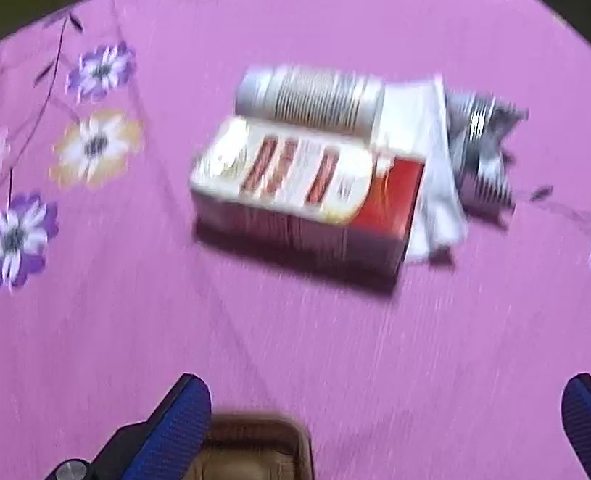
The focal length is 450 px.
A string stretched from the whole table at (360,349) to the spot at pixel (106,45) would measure 32.8 centimetres.
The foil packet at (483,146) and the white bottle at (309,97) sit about 10.1 centimetres from each other.
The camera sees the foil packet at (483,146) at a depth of 22.9 centimetres.
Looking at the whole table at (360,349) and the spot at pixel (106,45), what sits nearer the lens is the whole table at (360,349).
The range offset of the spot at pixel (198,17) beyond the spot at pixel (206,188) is 13.4 centimetres.
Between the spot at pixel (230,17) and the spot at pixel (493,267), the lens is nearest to the spot at pixel (493,267).
